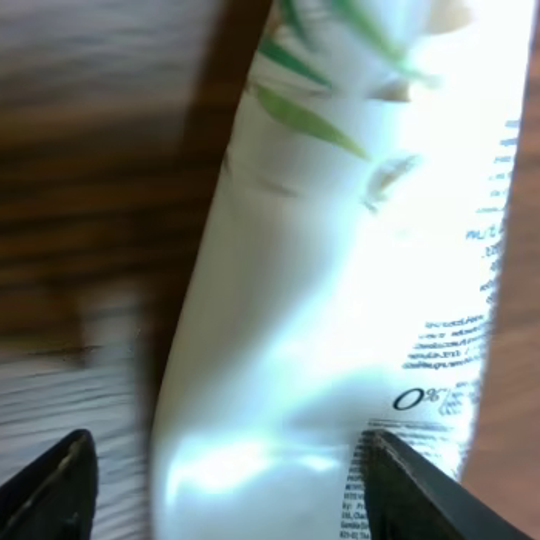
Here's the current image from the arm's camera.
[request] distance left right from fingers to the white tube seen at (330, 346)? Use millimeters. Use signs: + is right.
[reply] 20
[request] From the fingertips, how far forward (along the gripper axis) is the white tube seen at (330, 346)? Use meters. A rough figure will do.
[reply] 0.01
